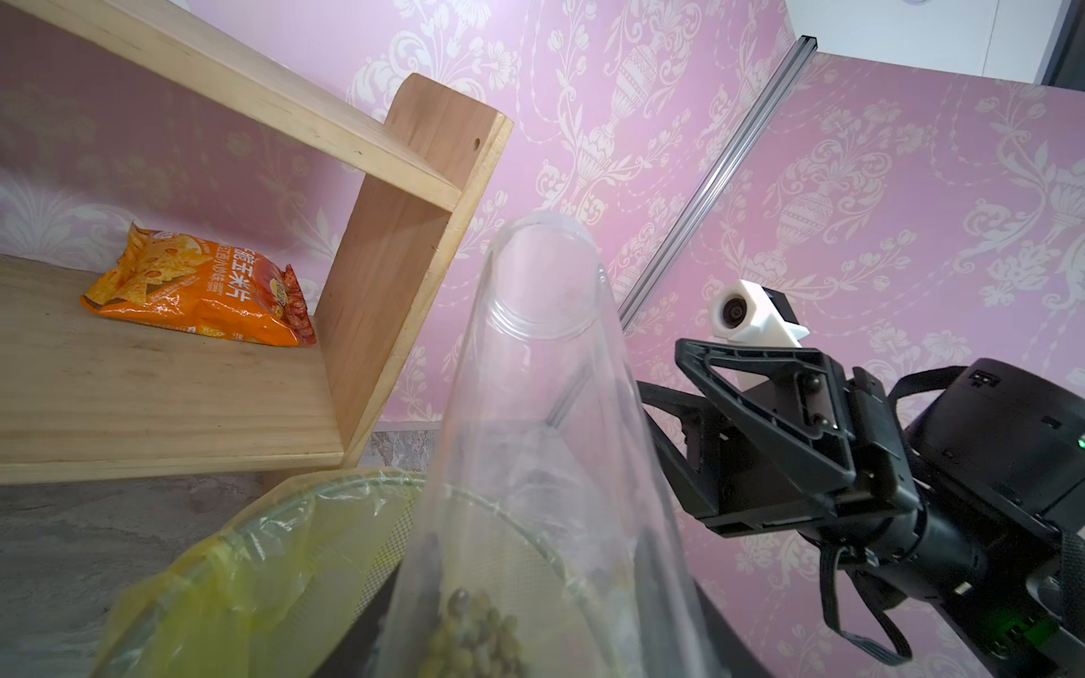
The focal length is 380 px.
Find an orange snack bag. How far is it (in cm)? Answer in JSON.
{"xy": [186, 283], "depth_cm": 30.3}
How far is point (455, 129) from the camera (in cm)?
26.3
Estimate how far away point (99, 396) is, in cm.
24.2
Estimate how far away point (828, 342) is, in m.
0.671
